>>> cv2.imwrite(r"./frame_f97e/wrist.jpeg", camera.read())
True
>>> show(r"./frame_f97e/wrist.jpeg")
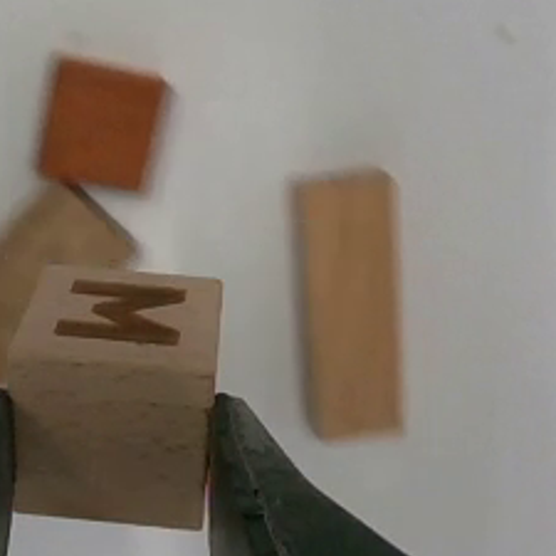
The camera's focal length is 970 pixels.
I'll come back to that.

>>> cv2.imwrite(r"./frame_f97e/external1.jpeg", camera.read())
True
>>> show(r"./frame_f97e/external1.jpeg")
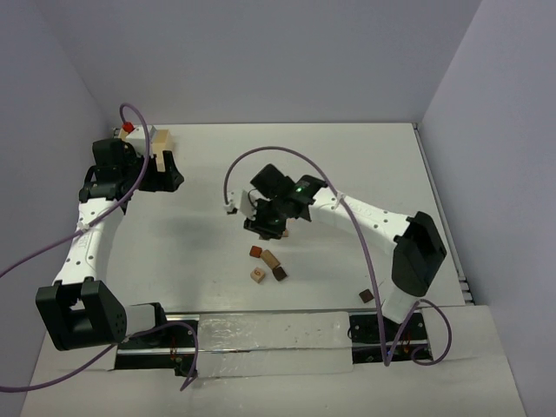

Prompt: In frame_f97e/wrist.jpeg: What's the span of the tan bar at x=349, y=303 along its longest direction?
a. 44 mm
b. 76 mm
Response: b.

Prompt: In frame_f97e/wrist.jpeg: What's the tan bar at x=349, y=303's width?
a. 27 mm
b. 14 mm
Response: a.

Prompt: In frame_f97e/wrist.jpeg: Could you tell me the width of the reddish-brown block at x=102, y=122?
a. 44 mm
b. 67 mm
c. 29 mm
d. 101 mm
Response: c.

